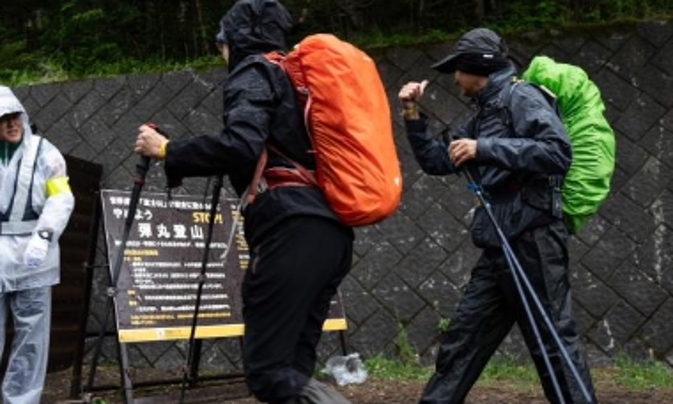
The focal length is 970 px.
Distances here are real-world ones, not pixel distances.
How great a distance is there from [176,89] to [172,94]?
7cm

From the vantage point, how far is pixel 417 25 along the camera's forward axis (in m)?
10.7

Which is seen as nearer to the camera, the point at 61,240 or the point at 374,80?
the point at 374,80

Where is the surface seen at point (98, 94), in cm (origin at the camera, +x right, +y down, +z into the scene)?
(-249, -112, 1025)

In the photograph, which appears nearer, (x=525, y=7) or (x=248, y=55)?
(x=248, y=55)

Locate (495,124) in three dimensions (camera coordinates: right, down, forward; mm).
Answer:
(746, -362, 4550)

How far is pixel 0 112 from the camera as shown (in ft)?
19.3

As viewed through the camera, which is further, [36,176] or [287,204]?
[36,176]

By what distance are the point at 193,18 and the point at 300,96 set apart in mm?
9383

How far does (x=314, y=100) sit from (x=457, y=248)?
17.8ft

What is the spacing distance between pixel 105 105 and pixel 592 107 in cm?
664

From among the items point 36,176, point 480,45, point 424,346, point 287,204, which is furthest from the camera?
point 424,346

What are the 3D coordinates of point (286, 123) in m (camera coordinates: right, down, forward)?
(-0.18, -0.28, 3.41)

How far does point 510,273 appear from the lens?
4388 mm

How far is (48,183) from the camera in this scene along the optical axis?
6.04m

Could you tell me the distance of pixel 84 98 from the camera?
10.3 meters

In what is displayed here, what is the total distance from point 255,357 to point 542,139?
1.74 meters

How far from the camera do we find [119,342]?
257 inches

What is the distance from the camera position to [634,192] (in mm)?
8277

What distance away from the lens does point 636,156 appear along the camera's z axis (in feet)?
27.4

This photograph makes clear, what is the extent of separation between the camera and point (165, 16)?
1273 centimetres

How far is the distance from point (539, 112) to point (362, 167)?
4.37 ft

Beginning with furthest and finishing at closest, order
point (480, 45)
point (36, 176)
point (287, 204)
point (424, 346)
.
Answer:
point (424, 346) → point (36, 176) → point (480, 45) → point (287, 204)
